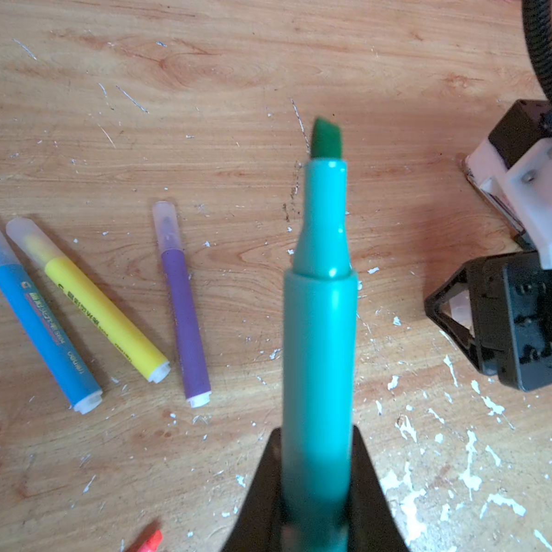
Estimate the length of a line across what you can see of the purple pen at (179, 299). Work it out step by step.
Real size ≈ 13.8 cm
Edges: (160, 201), (201, 406)
Size in the image = √((201 − 160)² + (406 − 201)²) = 209 px
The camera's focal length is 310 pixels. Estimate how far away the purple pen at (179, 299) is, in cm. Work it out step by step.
Distance = focal length × real size ÷ size in the image = 310 × 13.8 ÷ 209 = 20.5 cm
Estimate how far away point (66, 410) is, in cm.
18.6
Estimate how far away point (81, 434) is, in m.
0.184
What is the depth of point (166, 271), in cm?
21.3
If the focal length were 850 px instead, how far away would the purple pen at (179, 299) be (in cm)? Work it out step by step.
Distance = focal length × real size ÷ size in the image = 850 × 13.8 ÷ 209 = 56.1 cm
